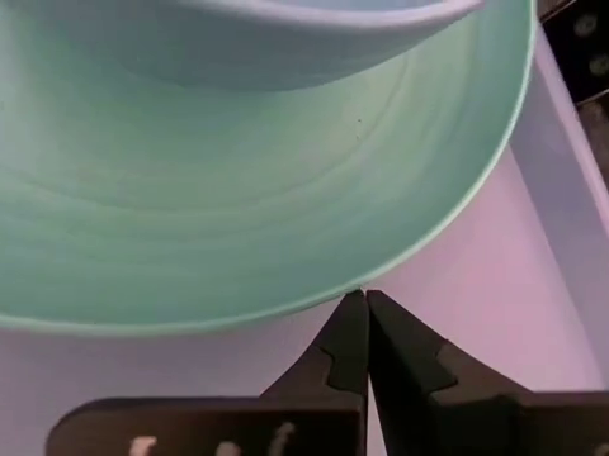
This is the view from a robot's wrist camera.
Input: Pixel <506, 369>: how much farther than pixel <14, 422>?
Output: 0.056 m
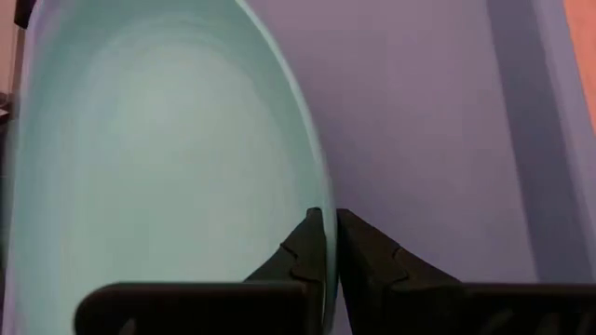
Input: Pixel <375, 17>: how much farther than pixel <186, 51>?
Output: 0.040 m
